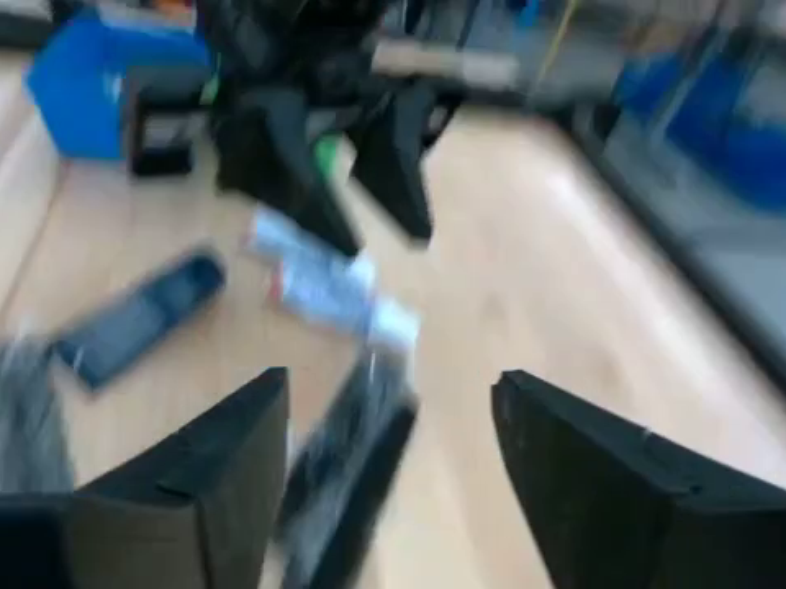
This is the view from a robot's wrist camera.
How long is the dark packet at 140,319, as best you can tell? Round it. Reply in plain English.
The overall length of the dark packet at 140,319 works out to 10cm.
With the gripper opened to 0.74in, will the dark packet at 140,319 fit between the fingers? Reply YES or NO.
NO
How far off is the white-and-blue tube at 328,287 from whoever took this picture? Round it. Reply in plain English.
The white-and-blue tube at 328,287 appears at a camera distance of 34cm.
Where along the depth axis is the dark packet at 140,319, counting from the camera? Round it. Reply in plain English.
The distance between the lens and the dark packet at 140,319 is 29cm.
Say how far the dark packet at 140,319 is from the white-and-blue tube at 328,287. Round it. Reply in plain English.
The straight-line distance between the dark packet at 140,319 and the white-and-blue tube at 328,287 is 11cm.
